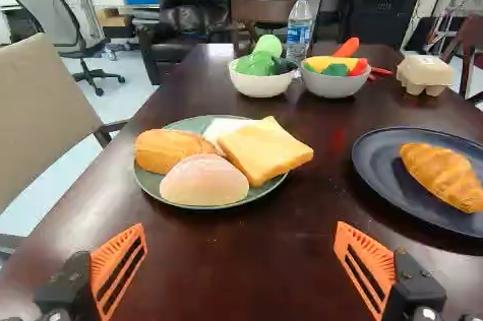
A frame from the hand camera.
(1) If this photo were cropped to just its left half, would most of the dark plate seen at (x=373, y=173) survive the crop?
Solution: No.
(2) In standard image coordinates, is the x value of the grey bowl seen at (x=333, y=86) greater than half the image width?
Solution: Yes.
